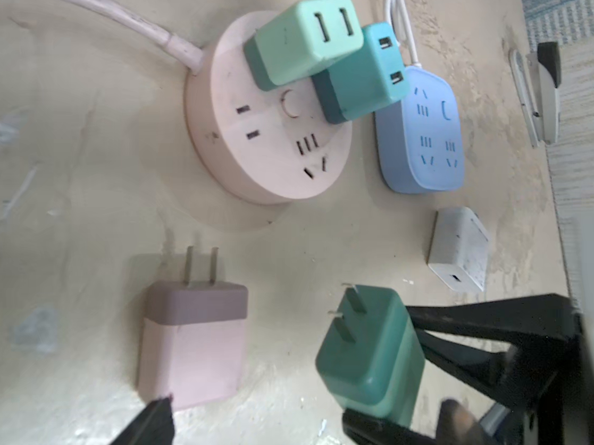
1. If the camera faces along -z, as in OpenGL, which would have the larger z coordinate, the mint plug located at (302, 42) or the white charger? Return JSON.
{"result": "the mint plug"}
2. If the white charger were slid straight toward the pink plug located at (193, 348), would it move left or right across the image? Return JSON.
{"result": "left"}
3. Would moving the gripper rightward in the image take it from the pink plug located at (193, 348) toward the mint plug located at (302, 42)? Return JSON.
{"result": "yes"}
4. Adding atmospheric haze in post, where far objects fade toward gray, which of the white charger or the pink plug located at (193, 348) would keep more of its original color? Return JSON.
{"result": "the pink plug"}
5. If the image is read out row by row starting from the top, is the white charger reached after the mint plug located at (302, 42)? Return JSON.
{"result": "yes"}
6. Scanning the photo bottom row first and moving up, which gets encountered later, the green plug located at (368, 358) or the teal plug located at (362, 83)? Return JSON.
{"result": "the teal plug"}
